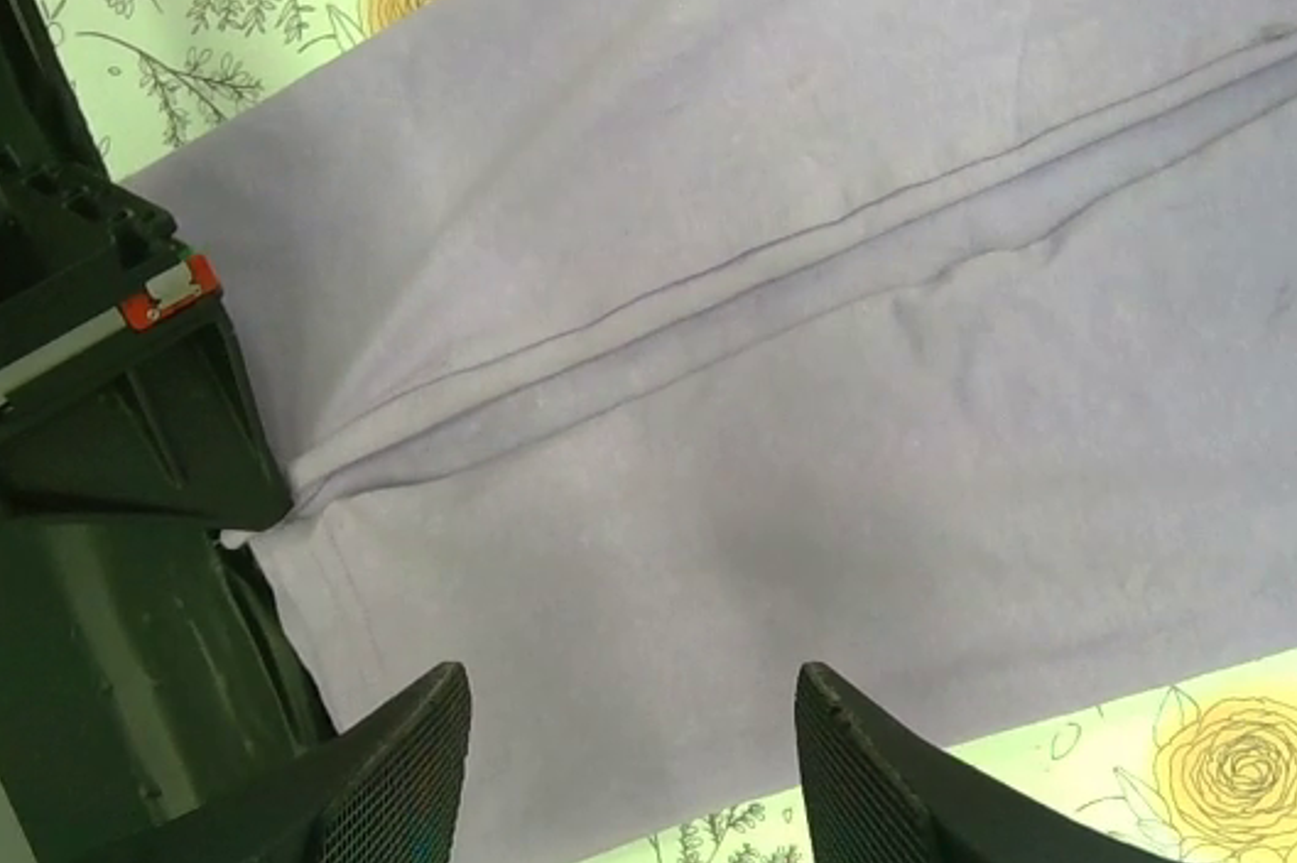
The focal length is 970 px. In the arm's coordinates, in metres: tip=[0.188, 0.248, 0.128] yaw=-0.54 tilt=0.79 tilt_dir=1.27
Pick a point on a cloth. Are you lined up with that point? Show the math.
Cloth: at (928, 329)
Where the gripper would land, going straight down: (737, 585)
Offset right in the image ≈ 0.047 m
Offset up in the image ≈ 0.065 m
Image right, in the arm's axes = (cos(yaw), sin(yaw)) = (cos(-0.54), sin(-0.54)) = (0.858, -0.514)
Image up, in the arm's axes = (-sin(yaw), cos(yaw)) = (0.514, 0.858)
Move = offset right * image right + offset up * image up = 0.047 * (0.858, -0.514) + 0.065 * (0.514, 0.858) = (0.074, 0.032) m
Target = tip + move = (0.188, 0.248) + (0.074, 0.032) = (0.262, 0.280) m
Distance to move = sqrt(0.074^2 + 0.032^2) = 0.081 m
Lined up (within 0.02 m)? 0.081 >= 0.02, so no
